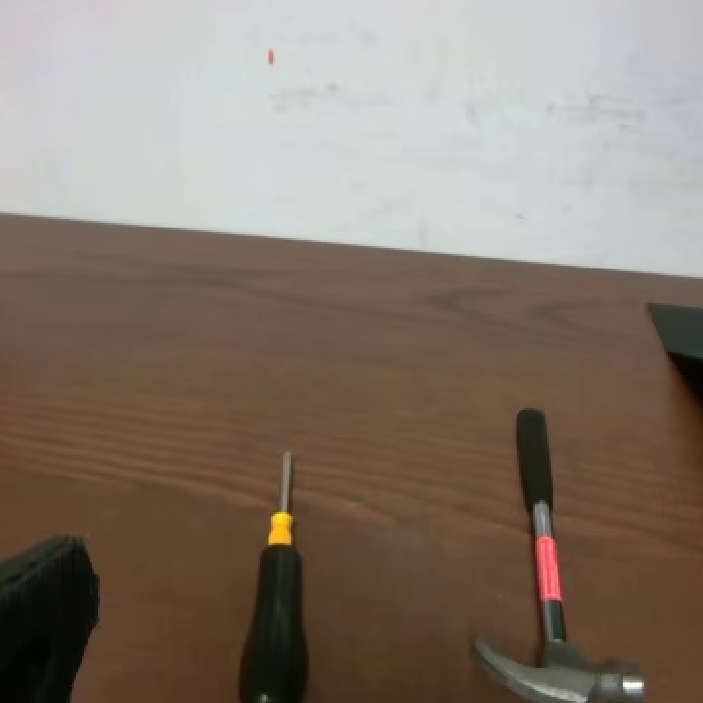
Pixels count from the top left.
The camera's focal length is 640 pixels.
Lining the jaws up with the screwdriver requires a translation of 5 cm left and 14 cm down.
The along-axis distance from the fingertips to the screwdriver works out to 9 cm.
